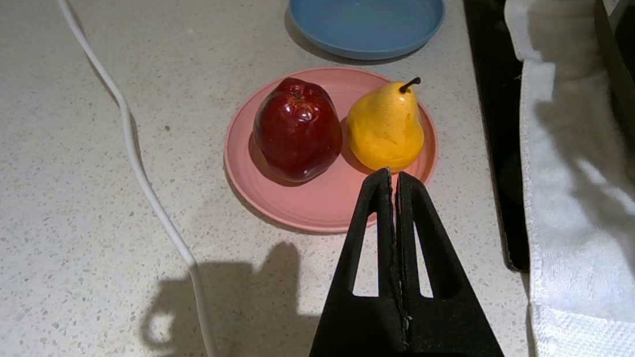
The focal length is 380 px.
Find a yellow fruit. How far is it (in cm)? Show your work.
Pixel: (383, 121)
Endpoints: (347, 128), (420, 123)
Span in the image = √((420 - 347)² + (128 - 123)²) = 73 px
Actual span ≈ 6.3 cm
Depth = focal length × actual span / span in the image = 380 × 6.3 / 73 = 32.8 cm
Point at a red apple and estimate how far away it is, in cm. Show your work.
Pixel: (298, 136)
Endpoints: (266, 97), (332, 163)
Span in the image = √((332 - 266)² + (163 - 97)²) = 93 px
Actual span ≈ 7.5 cm
Depth = focal length × actual span / span in the image = 380 × 7.5 / 93 = 30.6 cm
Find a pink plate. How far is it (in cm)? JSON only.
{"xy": [313, 205], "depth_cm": 33.7}
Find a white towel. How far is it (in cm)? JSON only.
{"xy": [627, 245], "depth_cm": 32.1}
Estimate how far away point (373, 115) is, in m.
0.311
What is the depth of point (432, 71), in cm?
45.5
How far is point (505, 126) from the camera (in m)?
0.404
